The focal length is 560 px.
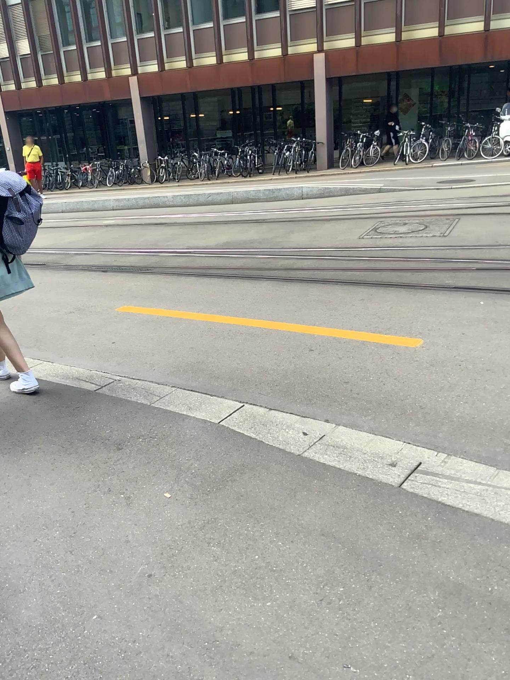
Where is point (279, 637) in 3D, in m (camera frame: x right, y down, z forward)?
(0.07, 0.91, 1.68)

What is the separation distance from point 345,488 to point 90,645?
3.77 ft

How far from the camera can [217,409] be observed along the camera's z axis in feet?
10.4

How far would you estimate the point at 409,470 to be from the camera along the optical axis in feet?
8.18

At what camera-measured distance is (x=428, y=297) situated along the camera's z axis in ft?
16.3

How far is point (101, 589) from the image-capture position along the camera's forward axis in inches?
75.0

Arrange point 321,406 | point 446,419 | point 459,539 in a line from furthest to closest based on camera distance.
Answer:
point 321,406
point 446,419
point 459,539

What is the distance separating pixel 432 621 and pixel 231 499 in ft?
3.00

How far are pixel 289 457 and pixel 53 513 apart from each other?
3.47ft

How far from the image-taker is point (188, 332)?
4.66 metres

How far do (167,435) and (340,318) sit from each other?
222 centimetres

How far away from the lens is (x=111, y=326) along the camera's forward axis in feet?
16.3

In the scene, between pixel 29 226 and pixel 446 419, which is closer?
pixel 446 419

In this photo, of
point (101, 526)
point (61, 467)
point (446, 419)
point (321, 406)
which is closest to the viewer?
point (101, 526)

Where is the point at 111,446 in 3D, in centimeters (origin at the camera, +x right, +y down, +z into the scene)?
(-70, 56, 279)

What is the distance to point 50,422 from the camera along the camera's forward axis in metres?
3.11

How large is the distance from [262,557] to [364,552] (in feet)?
1.17

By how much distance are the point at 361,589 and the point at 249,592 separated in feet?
1.19

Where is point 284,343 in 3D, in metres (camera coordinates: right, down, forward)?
(0.23, 0.08, 4.21)

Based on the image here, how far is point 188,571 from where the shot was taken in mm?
1963

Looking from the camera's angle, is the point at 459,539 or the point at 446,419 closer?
the point at 459,539

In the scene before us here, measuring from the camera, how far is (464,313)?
4.43m
